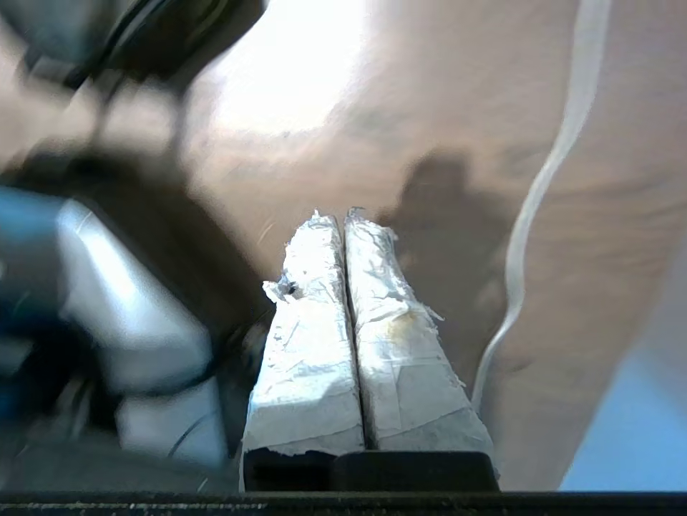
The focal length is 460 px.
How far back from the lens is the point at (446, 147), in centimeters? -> approx. 59.8 cm
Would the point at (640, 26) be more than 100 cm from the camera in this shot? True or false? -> false
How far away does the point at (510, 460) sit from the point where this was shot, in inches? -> approx. 30.5 in
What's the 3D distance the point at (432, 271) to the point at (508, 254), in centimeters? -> approx. 10.4 cm
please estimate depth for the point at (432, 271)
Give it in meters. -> approx. 0.656 m
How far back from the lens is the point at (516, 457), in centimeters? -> approx. 77.1 cm
